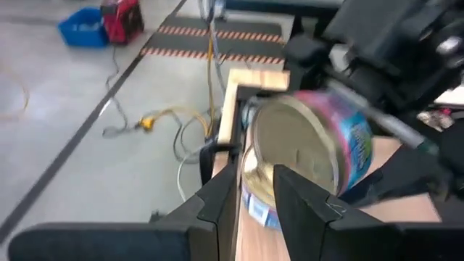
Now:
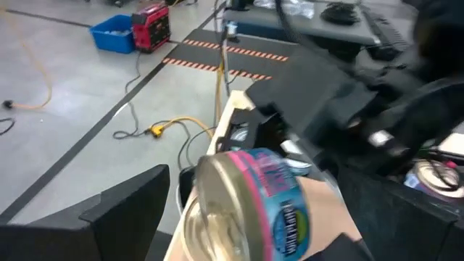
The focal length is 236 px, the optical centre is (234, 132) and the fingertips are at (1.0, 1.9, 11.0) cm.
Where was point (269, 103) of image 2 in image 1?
[315, 50]
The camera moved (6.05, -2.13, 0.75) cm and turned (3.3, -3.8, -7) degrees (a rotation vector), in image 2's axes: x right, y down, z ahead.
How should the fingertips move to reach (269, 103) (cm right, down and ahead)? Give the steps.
Match in image 1: (315, 50)
Lens distortion: small
With the camera's turn undone = (315, 50) rotated by (-3.3, 3.8, 7) degrees = (340, 74)
Shift in x = 340 - 269 = 71 px
Pixels from centre = 340 - 234 = 106 px
Depth = (focal length * move right - pixels from centre * move ahead) / shift = (236 * 6.05 - 106 * 0.75) / 71 = (1427.8 - 79.5) / 71 = 1348.3 / 71 = 19.0 cm
Right of the camera = (x - centre x) * depth / focal length = (269 - 234) * 19.0 / 236 = 2.8 cm
Down from the camera = (y - centre y) * depth / focal length = (103 - 132) * 19.0 / 236 = -2.3 cm
Offset = (right, down, depth) - fingertips = (2.8, -2.3, 19.0) - (1.0, 1.9, 11.0) = (1.8, -4.2, 8.0) cm
Between the fingers? no
